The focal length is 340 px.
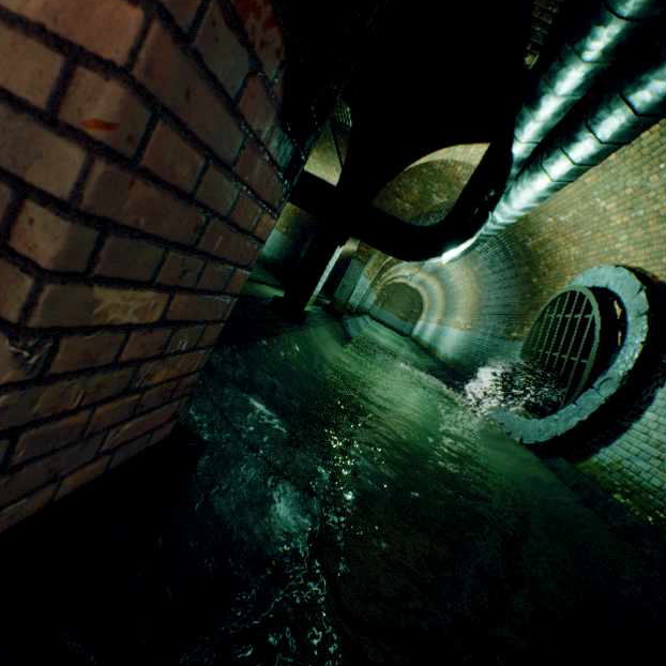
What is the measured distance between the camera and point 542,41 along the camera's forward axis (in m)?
3.73

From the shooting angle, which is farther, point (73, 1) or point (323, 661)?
point (323, 661)

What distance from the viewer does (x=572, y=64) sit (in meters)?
3.32

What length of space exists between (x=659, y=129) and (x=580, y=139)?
1379mm

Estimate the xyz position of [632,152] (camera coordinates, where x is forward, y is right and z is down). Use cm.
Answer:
(462, 402, -242)

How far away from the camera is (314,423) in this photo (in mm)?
3072

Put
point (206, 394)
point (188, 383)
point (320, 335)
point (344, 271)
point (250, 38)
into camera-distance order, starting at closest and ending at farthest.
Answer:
point (250, 38)
point (188, 383)
point (206, 394)
point (320, 335)
point (344, 271)

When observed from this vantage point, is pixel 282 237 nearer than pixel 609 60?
No

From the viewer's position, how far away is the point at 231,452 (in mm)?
1952

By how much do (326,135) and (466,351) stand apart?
8659 mm

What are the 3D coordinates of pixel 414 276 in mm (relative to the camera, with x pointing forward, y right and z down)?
(25135, 6003, -4094)

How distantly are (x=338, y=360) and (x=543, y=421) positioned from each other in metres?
3.52

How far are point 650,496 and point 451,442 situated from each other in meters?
2.37

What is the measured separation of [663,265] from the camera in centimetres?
481

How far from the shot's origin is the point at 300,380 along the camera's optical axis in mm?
3783

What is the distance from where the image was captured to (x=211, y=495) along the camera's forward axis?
1589 mm

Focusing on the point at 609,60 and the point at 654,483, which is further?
the point at 654,483

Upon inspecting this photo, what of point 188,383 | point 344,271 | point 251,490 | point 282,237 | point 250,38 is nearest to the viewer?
point 250,38

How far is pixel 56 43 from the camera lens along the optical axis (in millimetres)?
451

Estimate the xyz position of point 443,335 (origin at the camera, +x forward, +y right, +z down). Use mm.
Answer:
(18090, 5858, 160)

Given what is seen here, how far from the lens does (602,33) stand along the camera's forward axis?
115 inches

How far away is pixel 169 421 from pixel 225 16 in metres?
1.04

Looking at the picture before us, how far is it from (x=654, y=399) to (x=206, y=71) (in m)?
5.68
